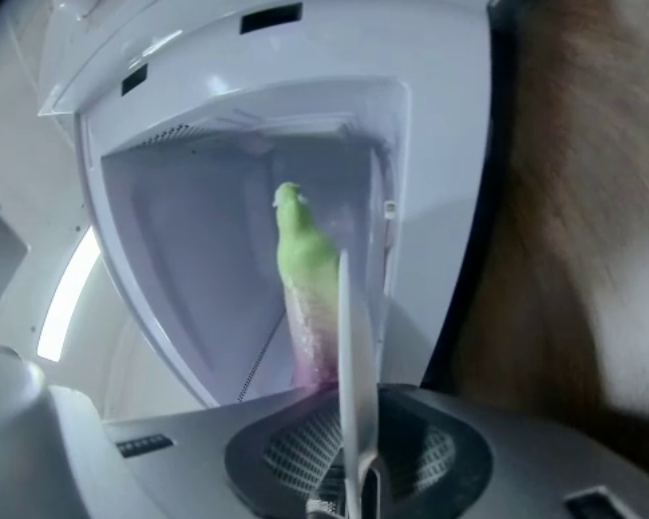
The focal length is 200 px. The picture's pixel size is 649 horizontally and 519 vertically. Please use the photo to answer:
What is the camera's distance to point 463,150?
0.059m

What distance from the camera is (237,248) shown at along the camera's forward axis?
10.45 inches

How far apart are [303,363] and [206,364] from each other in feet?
0.463

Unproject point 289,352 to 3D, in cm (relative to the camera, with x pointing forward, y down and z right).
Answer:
(30.4, 14.6, -5.9)

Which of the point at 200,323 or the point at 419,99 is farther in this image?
the point at 200,323

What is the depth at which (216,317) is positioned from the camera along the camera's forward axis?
0.210 m

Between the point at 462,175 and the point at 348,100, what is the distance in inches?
2.60

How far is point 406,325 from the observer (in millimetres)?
98

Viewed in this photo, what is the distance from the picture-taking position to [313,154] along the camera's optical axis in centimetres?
28.8

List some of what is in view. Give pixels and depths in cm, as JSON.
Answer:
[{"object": "eggplant", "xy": [305, 293], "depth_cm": 10.3}]

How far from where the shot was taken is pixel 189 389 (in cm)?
18.3

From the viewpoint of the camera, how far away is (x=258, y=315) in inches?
11.96

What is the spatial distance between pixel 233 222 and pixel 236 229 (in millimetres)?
11

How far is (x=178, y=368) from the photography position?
0.547ft

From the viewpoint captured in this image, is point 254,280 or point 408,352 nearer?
point 408,352

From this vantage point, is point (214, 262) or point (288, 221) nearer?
point (288, 221)

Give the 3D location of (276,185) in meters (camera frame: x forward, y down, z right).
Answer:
(0.323, -0.119, -0.079)

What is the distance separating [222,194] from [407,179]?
0.218 metres
